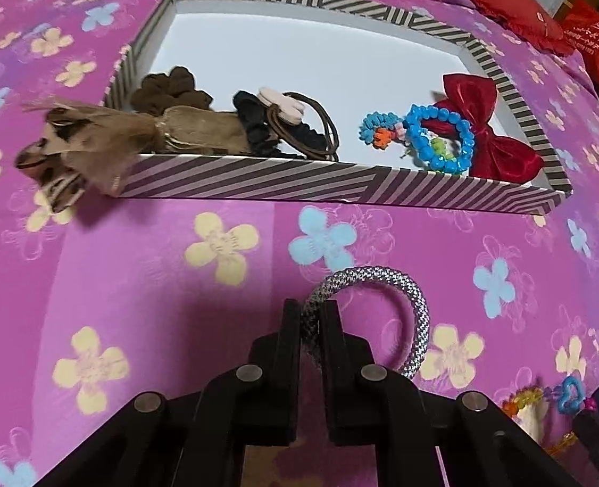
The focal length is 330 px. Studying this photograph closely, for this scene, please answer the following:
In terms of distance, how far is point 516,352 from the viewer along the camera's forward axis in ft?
0.54

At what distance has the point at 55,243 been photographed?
14.4 cm

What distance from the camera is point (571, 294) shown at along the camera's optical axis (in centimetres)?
19.5

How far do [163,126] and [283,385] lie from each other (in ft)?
0.42

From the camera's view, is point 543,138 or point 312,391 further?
point 543,138

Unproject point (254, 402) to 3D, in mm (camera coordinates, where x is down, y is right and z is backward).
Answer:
(40, -11, -75)

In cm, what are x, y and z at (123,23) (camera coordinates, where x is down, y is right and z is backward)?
(-21.9, -17.9, -24.0)

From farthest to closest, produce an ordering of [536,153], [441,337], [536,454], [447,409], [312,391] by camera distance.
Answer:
[536,153], [441,337], [312,391], [447,409], [536,454]

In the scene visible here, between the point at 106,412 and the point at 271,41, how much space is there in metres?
0.29

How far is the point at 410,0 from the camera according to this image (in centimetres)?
39.1

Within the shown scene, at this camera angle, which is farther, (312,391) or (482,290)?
(482,290)

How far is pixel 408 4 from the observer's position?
0.38m

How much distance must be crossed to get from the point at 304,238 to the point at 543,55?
0.72 m

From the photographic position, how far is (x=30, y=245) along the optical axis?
139 millimetres

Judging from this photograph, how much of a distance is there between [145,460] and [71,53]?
32.7 cm

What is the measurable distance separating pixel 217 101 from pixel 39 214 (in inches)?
5.44

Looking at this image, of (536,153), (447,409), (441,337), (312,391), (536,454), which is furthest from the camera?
(536,153)

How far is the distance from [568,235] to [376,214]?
0.664 ft

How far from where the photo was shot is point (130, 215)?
0.16m

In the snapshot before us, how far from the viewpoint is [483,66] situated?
0.28m

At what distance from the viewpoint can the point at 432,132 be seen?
0.699 feet

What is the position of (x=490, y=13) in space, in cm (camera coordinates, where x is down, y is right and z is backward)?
(-48.0, 39.9, -47.4)
